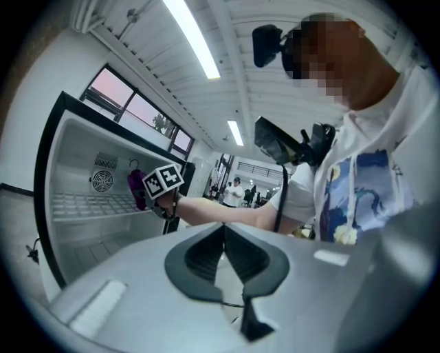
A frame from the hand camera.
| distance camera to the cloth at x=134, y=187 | 11.7 in. |
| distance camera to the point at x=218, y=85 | 55.1 in. |
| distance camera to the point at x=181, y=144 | 123.1 in. |
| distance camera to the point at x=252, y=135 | 97.9 in. |
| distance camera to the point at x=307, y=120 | 56.0 in. |
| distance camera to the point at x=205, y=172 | 138.6 in. |
